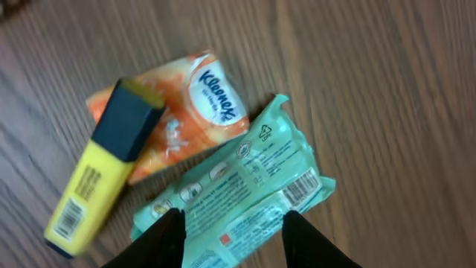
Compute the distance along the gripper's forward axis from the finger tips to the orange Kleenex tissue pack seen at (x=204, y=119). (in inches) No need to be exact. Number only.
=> 2
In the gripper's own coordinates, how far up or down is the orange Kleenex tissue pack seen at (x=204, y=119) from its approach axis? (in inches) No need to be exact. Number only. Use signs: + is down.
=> -1
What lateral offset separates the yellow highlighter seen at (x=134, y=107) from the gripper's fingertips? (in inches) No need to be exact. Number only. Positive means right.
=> -2
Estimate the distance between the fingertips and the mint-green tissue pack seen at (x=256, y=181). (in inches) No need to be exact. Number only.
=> 2
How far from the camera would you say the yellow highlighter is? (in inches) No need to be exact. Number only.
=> 4
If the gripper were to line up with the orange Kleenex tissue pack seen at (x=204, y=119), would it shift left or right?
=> left
